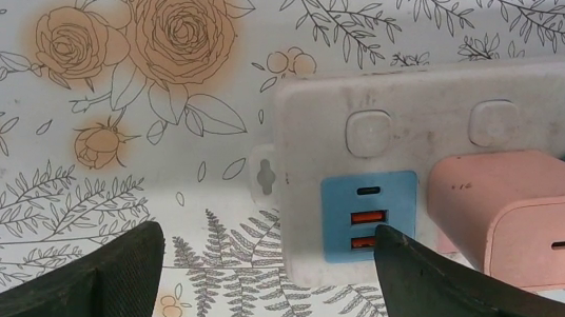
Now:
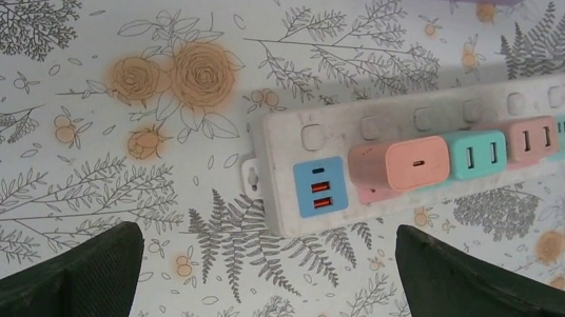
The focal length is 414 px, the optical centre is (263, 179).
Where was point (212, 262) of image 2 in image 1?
[210, 305]
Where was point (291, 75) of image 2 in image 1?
[342, 19]
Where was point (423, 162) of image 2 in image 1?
out of view
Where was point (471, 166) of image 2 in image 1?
out of view
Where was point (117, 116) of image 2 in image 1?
[53, 106]
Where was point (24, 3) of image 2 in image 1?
out of view
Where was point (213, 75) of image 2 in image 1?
[199, 29]
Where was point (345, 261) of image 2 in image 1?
hidden
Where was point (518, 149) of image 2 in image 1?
out of view
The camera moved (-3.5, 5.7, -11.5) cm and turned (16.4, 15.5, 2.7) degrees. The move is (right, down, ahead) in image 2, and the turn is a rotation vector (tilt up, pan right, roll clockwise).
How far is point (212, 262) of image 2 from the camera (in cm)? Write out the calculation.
Same point in image 1: (210, 305)
Lens distortion: small
With the camera's turn undone = (210, 305) rotated by (-16.4, -15.5, -2.7) degrees = (81, 476)
Disparity in y = 476 - 262 = 214 px
Pixels from centre = 476 - 179 = 297 px
Depth = (focal length * move down - pixels from centre * move ahead) / disparity = (414 * 5.7 - 297 * (-11.5)) / 214 = (2359.8 - (-3415.5)) / 214 = 5775.3 / 214 = 27.0 cm
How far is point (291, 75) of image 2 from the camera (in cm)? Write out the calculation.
Same point in image 1: (342, 19)
Lens distortion: small
With the camera's turn undone = (342, 19) rotated by (-16.4, -15.5, -2.7) degrees = (223, 146)
Disparity in y = 146 - 75 = 71 px
Pixels from centre = 146 - 179 = -33 px
Depth = (focal length * move down - pixels from centre * move ahead) / disparity = (414 * 5.7 - (-33) * (-11.5)) / 71 = (2359.8 - 379.5) / 71 = 1980.3 / 71 = 27.9 cm
